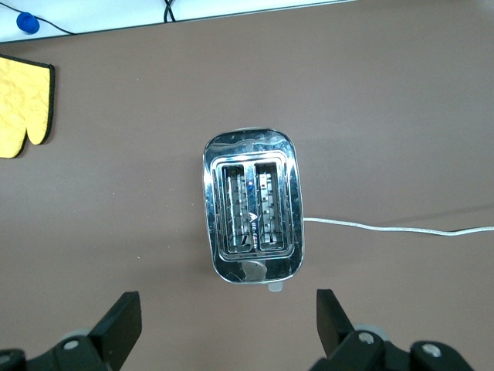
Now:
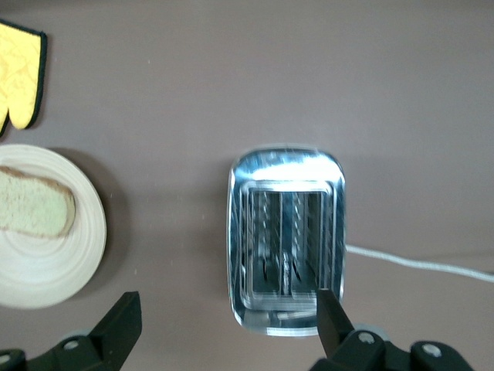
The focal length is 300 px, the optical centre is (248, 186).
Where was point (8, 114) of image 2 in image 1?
[26, 133]
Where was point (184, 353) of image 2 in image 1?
[186, 327]
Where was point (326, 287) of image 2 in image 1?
[288, 241]
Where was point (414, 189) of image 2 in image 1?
[372, 163]
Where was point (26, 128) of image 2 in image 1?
[41, 143]
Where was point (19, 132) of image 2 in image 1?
[36, 147]
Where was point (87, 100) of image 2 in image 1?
[89, 115]
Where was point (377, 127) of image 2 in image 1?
[332, 113]
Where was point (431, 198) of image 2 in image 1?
[388, 169]
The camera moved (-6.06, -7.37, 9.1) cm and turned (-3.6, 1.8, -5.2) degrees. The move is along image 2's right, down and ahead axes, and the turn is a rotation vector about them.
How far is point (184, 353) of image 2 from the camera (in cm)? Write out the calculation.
In image 1: (186, 327)
Lens distortion: small
Without the rotation = (186, 327) rotated by (3.6, -1.8, 5.2) degrees = (166, 299)
Disparity in y = 299 - 353 = -54 px
Pixels from centre = 299 - 186 = 113 px
Depth = (focal length · move down - pixels from centre · move ahead) / disparity = (300 · (-7.37) - 113 · 9.1) / (-54) = (-2211 - 1028.3) / (-54) = -3239.3 / (-54) = 60.0 cm
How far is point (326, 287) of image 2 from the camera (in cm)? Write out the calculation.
In image 1: (288, 241)
Lens distortion: small
Without the rotation = (288, 241) rotated by (3.6, -1.8, 5.2) degrees = (274, 224)
Disparity in y = 224 - 287 = -63 px
Pixels from centre = 224 - 186 = 38 px
Depth = (focal length · move down - pixels from centre · move ahead) / disparity = (300 · (-7.37) - 38 · 9.1) / (-63) = (-2211 - 345.8) / (-63) = -2556.8 / (-63) = 40.6 cm
